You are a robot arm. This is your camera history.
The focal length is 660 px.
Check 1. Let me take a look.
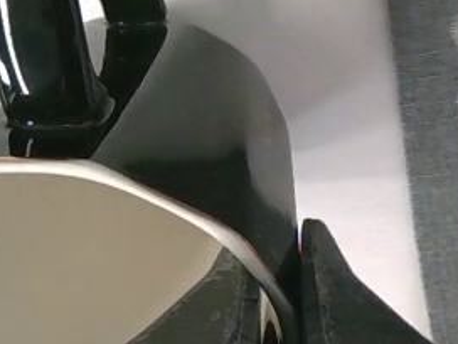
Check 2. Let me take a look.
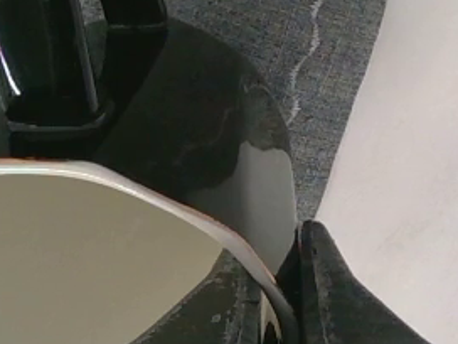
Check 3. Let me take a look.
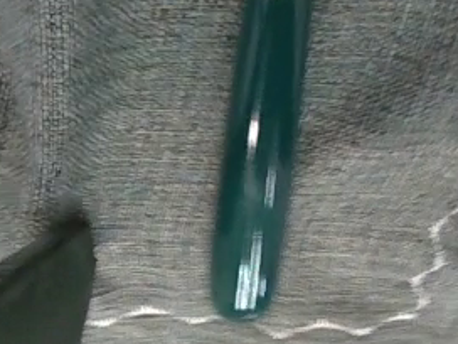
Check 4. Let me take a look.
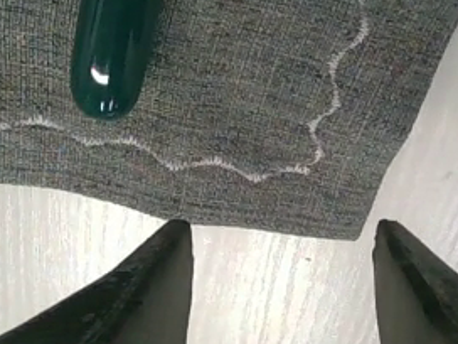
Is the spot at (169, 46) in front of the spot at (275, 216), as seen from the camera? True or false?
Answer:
True.
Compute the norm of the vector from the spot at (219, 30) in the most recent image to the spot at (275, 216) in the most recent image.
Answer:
Roughly 2.3 in.
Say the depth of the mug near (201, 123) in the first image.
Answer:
Roughly 4.9 in.
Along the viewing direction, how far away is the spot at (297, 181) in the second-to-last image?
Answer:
Roughly 5.4 in.
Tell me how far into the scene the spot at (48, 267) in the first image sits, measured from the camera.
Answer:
Roughly 5.8 in.
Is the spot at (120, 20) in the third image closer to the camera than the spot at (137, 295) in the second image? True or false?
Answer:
True.
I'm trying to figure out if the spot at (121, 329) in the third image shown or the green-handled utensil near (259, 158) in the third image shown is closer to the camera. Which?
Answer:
The green-handled utensil near (259, 158) in the third image shown.
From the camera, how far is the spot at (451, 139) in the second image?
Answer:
Roughly 8.6 in.
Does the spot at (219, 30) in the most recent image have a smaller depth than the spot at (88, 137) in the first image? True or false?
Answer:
False.
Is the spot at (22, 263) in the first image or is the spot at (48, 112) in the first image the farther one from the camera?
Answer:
The spot at (22, 263) in the first image.
